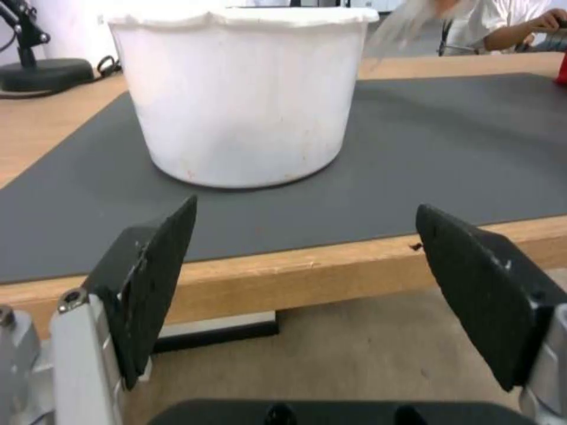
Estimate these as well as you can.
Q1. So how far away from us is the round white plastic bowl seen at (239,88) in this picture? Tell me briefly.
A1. Estimated at 184 mm.

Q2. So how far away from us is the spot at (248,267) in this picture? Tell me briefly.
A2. Estimated at 172 mm.

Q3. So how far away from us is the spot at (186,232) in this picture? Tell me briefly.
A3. Estimated at 119 mm.

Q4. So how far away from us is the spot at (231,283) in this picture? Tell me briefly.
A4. Estimated at 171 mm.

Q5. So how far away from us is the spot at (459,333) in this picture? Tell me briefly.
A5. Estimated at 1138 mm.

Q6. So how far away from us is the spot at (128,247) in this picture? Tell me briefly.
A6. Estimated at 91 mm.

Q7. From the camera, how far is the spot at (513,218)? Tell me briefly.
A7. Depth: 202 mm.

